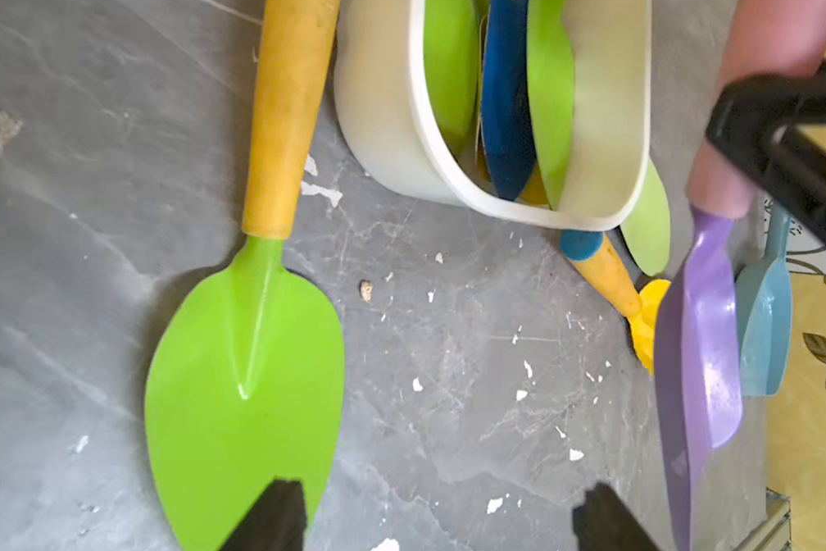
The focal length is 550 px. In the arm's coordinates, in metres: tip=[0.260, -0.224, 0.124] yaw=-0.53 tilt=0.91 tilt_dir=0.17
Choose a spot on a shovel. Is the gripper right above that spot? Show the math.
Shovel: at (247, 362)
Going straight down, the gripper lands at: (182, 391)
Error right in the picture ≈ 0.023 m
Error up in the picture ≈ 0.005 m
Picture right, in the arm's axes = (cos(yaw), sin(yaw)) = (cos(-0.53), sin(-0.53)) = (0.863, -0.506)
Picture up, in the arm's axes = (-sin(yaw), cos(yaw)) = (0.506, 0.863)
Move = error right × picture right + error up × picture up = 0.023 × (0.863, -0.506) + 0.005 × (0.506, 0.863) = (0.022, -0.007) m
New position = tip + move = (0.260, -0.224) + (0.022, -0.007) = (0.282, -0.231) m
Length of the move = √(0.022² + (-0.007)²) = 0.023 m
Lined up (within 0.02 m)? 0.023 ≥ 0.02, so no
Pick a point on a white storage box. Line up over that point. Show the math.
White storage box: at (378, 75)
Going straight down, the gripper lands at: (182, 391)
Error right in the picture ≈ 0.049 m
Error up in the picture ≈ 0.097 m
Picture right, in the arm's axes = (cos(yaw), sin(yaw)) = (cos(-0.53), sin(-0.53)) = (0.863, -0.506)
Picture up, in the arm's axes = (-sin(yaw), cos(yaw)) = (0.506, 0.863)
Move = error right × picture right + error up × picture up = 0.049 × (0.863, -0.506) + 0.097 × (0.506, 0.863) = (0.091, 0.059) m
New position = tip + move = (0.260, -0.224) + (0.091, 0.059) = (0.351, -0.165) m
Length of the move = √(0.091² + 0.059²) = 0.108 m
Already lined up (within 0.02 m)? 0.108 ≥ 0.02, so no
